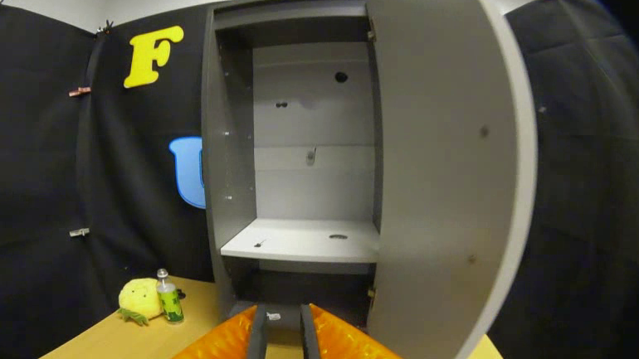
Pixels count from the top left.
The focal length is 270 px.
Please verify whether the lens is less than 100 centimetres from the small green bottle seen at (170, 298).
yes

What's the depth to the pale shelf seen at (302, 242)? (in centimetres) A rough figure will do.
approx. 55 centimetres

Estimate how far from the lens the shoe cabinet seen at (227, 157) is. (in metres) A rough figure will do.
approx. 0.54 metres

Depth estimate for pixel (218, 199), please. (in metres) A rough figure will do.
approx. 0.50 metres

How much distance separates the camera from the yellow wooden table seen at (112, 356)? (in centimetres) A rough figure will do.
approx. 37 centimetres

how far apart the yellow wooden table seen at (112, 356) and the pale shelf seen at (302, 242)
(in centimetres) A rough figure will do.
approx. 60 centimetres

